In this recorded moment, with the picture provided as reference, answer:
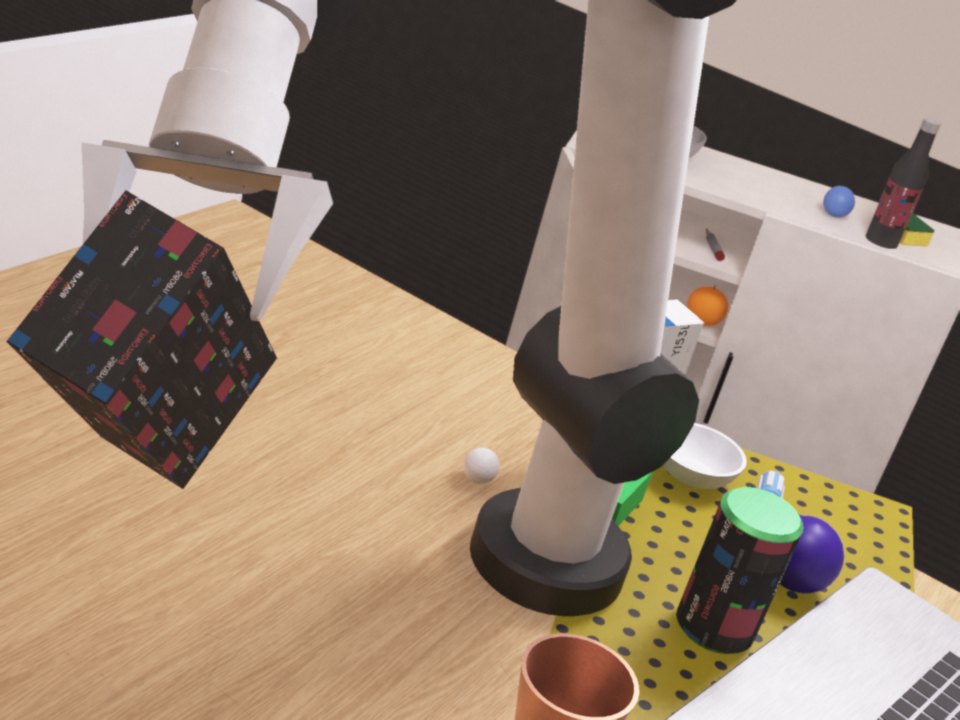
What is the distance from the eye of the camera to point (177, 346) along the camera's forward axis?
73.6 cm

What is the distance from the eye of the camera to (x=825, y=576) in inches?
45.47

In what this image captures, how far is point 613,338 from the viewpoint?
3.206ft

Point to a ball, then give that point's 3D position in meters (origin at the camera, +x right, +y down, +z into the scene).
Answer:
(481,465), at (0.001, 0.092, 1.199)

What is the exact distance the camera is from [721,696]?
40.62 inches

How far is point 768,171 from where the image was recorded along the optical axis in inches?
103.61

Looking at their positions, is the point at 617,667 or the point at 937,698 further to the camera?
the point at 937,698

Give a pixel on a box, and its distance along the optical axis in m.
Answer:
(149, 338), 0.707 m

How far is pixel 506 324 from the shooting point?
131.31 inches

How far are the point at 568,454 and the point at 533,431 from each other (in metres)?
0.272

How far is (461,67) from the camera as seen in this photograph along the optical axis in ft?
16.231

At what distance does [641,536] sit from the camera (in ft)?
3.959

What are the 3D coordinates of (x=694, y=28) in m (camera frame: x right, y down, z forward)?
(0.132, -0.205, 0.849)

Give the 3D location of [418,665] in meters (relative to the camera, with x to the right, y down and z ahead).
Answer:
(-0.045, 0.222, 1.001)

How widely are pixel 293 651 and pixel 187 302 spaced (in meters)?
0.356

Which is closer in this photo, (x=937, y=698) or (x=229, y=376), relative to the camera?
(x=229, y=376)

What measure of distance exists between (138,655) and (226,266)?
340 mm

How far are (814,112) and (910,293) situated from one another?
327.9cm

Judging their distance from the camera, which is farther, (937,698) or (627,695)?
(937,698)
